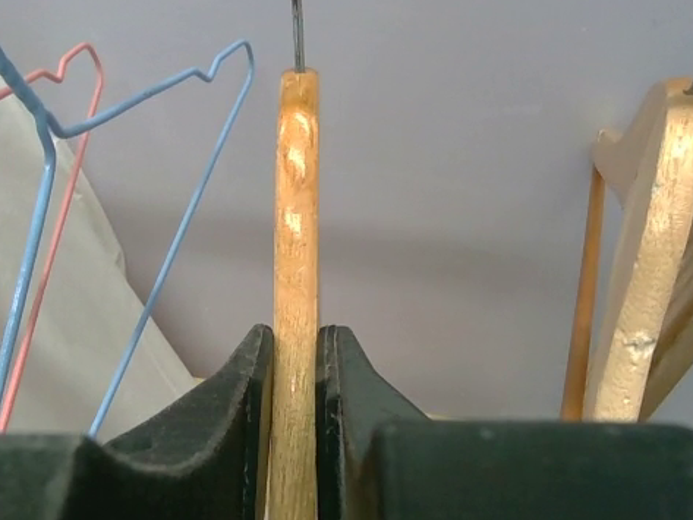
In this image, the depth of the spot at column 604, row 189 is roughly 16.5 in.
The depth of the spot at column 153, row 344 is 21.9 in.
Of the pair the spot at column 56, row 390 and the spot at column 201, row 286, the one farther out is the spot at column 201, row 286.
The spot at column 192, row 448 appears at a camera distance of 2.7 in.
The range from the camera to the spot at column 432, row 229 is 19.0 in.
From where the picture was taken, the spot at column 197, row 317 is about 24.7 in away.
